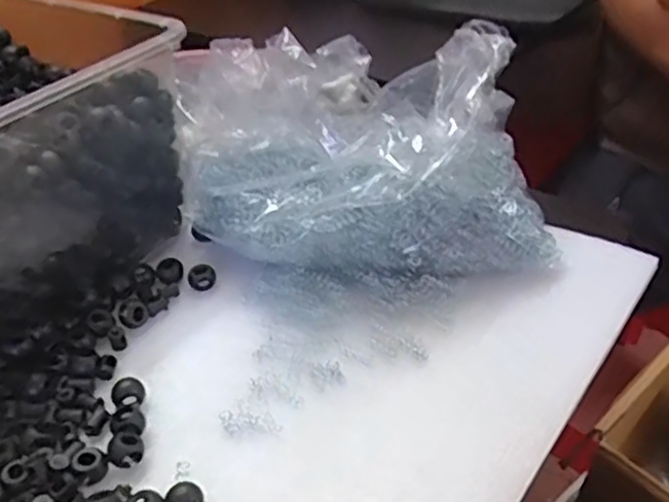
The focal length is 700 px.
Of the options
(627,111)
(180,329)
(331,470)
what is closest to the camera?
(331,470)

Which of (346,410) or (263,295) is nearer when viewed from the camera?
(346,410)

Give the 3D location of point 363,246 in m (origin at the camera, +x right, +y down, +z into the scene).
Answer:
(0.017, -0.003, 0.419)

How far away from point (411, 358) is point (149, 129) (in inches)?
8.35

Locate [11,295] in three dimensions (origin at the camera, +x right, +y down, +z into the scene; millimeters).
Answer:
(-186, 26, 406)

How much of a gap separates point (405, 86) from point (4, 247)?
0.822ft

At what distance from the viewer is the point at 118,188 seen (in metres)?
0.43

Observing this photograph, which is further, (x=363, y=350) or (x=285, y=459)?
(x=363, y=350)

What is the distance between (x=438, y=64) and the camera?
0.43 meters

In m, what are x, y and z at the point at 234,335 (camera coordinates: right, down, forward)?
(-0.059, 0.050, 0.418)

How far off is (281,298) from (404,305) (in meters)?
0.07

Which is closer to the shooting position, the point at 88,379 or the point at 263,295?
the point at 88,379

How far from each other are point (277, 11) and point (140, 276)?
500mm

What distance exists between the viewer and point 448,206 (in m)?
0.41

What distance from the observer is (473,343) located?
40.0 centimetres

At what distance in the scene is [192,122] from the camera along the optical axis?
46.9 cm

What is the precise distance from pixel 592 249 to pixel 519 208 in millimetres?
59

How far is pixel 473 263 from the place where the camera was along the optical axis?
0.42 metres

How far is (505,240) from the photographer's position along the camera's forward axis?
16.64 inches

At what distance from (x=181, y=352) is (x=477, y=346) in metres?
0.17

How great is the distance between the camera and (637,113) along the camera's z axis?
732 mm

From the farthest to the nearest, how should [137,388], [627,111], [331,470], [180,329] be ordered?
[627,111] → [180,329] → [137,388] → [331,470]

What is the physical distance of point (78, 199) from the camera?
40.9cm
